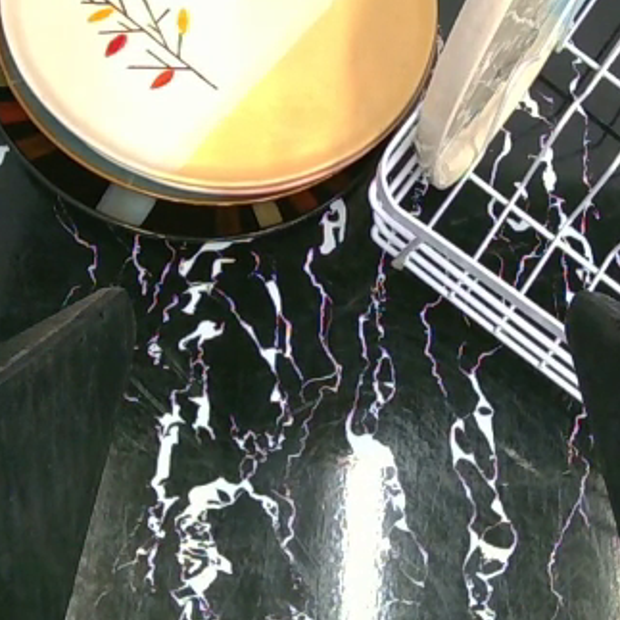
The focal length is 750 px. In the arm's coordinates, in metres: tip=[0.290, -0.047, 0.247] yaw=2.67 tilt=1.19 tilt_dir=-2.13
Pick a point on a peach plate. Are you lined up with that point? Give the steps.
Peach plate: at (215, 0)
Where the gripper would land if it went straight down: (261, 400)
Error right in the picture ≈ -0.036 m
Error up in the picture ≈ 0.184 m
Picture right, in the arm's axes = (cos(yaw), sin(yaw)) = (cos(2.67), sin(2.67)) = (-0.891, 0.454)
Picture up, in the arm's axes = (-sin(yaw), cos(yaw)) = (-0.454, -0.891)
Move = error right · picture right + error up · picture up = -0.036 · (-0.891, 0.454) + 0.184 · (-0.454, -0.891) = (-0.051, -0.180) m
Target = tip + move = (0.290, -0.047) + (-0.051, -0.180) = (0.239, -0.227) m
Distance to move = √((-0.051)² + (-0.180)²) = 0.187 m
Lined up (within 0.02 m)? 0.187 ≥ 0.02, so no
